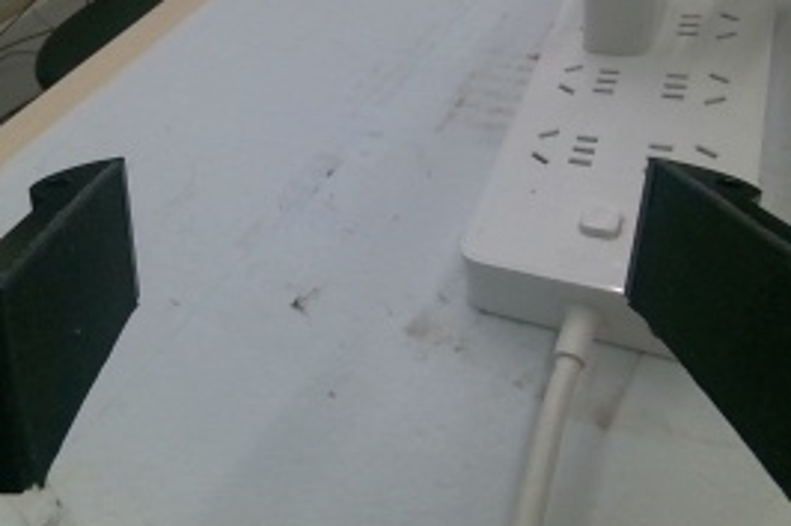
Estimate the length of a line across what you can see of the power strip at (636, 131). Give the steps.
Actual size: about 9.1 cm
Edge pixels: (529, 87), (757, 181)
Apparent size = sqrt((757 - 529)^2 + (181 - 87)^2) = 247 px
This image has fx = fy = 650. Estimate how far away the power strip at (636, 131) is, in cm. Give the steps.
Distance = focal length * actual size / apparent size = 650 * 9.1 / 247 = 23.9 cm
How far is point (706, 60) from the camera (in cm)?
25.7
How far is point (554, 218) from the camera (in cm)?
22.2
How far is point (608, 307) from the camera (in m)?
0.202
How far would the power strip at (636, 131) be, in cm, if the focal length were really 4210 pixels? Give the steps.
Distance = focal length * actual size / apparent size = 4210 * 9.1 / 247 = 155.1 cm
